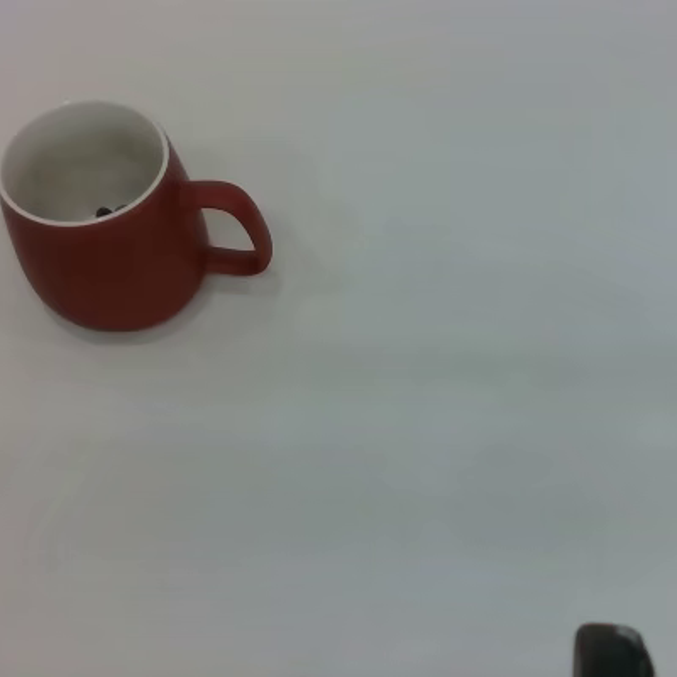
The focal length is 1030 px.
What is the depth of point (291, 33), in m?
0.657
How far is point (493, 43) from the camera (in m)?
0.660
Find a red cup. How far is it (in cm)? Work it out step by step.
Location: (136, 212)
Edges: (70, 104), (178, 311)
Span in pixels = √((178 - 70)² + (311 - 104)²) = 233 px
Real span ≈ 11.4 cm
Depth = focal length × real span / span in pixels = 1030 × 11.4 / 233 = 50.4 cm
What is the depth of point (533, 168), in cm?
61.0
